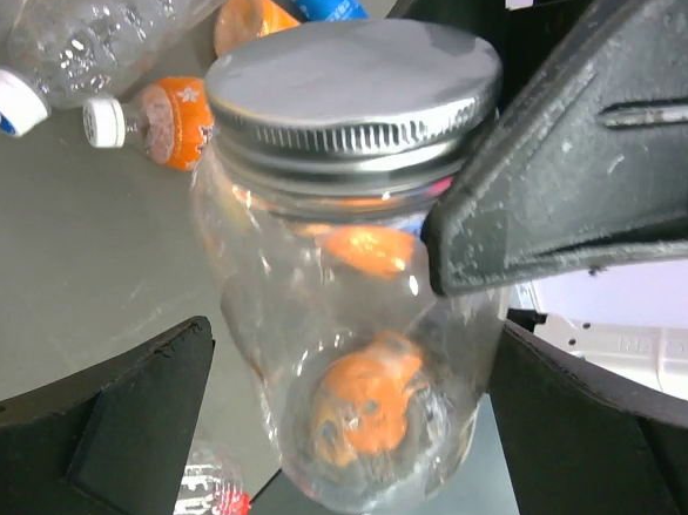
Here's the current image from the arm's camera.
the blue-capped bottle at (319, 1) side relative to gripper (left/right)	left
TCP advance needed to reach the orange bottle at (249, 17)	11 inches
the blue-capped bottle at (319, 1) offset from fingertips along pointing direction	14 inches
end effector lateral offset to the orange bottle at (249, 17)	3 inches left
